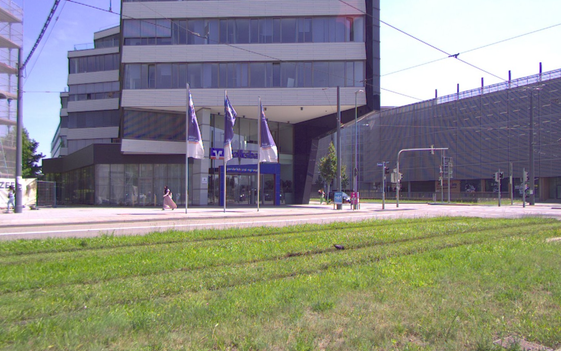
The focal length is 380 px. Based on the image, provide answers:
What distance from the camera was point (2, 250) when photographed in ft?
26.6

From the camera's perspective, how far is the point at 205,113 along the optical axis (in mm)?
32654

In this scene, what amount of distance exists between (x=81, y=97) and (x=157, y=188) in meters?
25.4

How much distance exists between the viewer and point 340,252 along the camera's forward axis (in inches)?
323

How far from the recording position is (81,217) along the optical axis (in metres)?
15.2

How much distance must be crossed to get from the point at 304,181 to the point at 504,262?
31614mm

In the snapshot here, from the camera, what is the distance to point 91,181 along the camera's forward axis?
112 feet

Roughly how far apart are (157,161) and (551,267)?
1274 inches

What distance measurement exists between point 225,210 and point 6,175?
59.7 ft

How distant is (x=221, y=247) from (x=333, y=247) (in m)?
2.74

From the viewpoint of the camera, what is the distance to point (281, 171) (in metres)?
42.5

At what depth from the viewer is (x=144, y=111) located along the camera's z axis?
32.7m

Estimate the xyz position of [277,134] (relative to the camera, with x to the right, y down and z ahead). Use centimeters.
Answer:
(-39, -447, 4297)

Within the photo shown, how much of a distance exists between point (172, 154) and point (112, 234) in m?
24.8

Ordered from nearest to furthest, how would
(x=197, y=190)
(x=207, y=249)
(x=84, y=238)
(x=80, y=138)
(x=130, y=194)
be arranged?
(x=207, y=249) < (x=84, y=238) < (x=130, y=194) < (x=197, y=190) < (x=80, y=138)

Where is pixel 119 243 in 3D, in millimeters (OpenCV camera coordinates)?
(-4189, 1700, 9483)

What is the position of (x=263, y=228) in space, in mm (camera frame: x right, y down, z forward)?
(-576, 1749, 12766)

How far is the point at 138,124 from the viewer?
1277 inches

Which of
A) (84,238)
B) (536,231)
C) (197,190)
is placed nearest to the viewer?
(84,238)

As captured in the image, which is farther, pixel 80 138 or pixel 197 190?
pixel 80 138

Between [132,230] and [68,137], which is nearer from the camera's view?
[132,230]

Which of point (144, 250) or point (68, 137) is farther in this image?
point (68, 137)

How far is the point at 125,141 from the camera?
104ft
